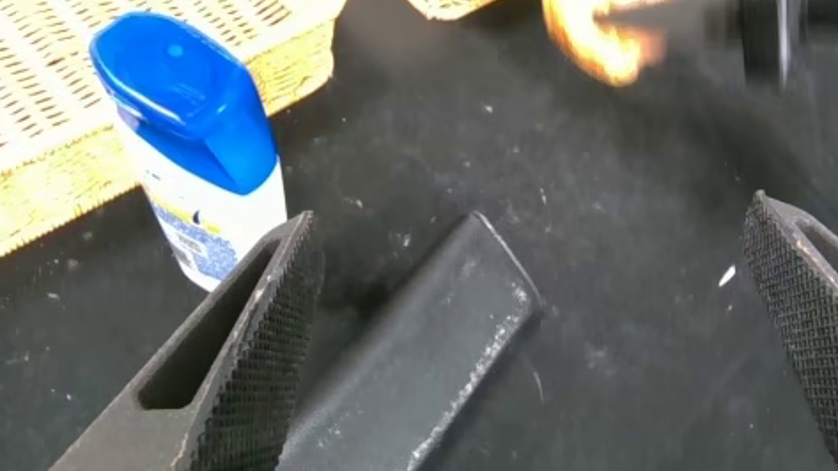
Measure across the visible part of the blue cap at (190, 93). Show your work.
True span ~ 3.6 cm
Edges: (150, 144), (226, 50)
Span in the image = sqrt((226 - 150)**2 + (144 - 50)**2) = 121 px
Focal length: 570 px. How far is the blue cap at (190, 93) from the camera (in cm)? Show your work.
Depth = focal length * true span / span in the image = 570 * 3.6 / 121 = 17.0 cm
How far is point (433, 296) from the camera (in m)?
0.297
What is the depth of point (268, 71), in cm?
30.6
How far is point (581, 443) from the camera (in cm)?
33.1
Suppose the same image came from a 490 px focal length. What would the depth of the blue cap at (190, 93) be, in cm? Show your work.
Depth = focal length * true span / span in the image = 490 * 3.6 / 121 = 14.6 cm
